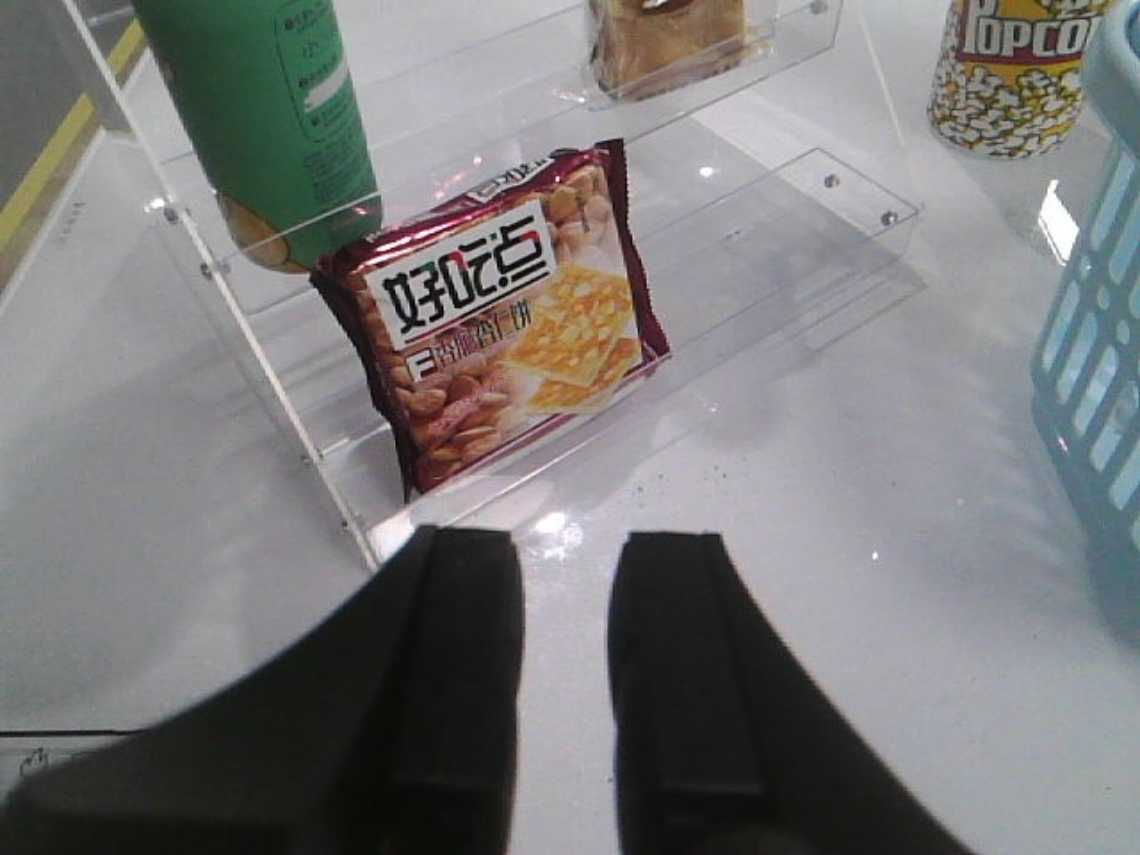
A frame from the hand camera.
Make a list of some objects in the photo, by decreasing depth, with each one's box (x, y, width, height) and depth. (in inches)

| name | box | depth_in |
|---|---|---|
| yellow and brown can | [928, 0, 184, 159] | 20.5 |
| clear acrylic shelf | [128, 0, 789, 566] | 20.4 |
| brown food package | [590, 0, 162, 100] | 16.2 |
| red snack package | [312, 141, 356, 351] | 14.7 |
| light blue plastic basket | [1033, 0, 107, 565] | 14.6 |
| green can | [134, 0, 247, 273] | 12.1 |

